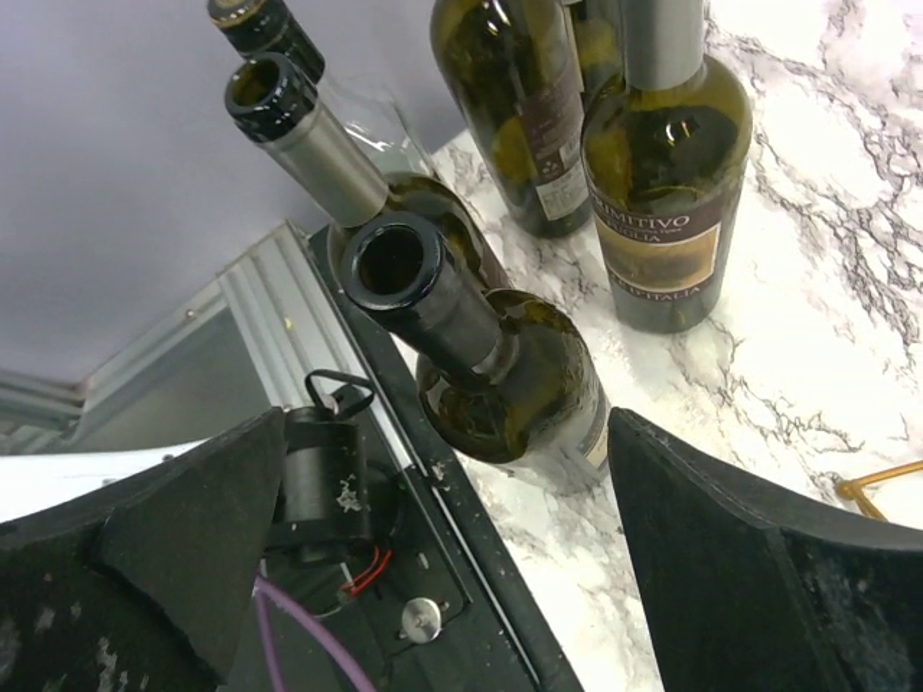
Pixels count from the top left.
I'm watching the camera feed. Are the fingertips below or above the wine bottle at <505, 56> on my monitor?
The fingertips appear below the wine bottle at <505, 56> in the camera image.
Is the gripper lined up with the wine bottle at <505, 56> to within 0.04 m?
yes
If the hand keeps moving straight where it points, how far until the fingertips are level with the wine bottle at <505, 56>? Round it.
22 cm ahead.
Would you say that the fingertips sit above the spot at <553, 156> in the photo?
No.
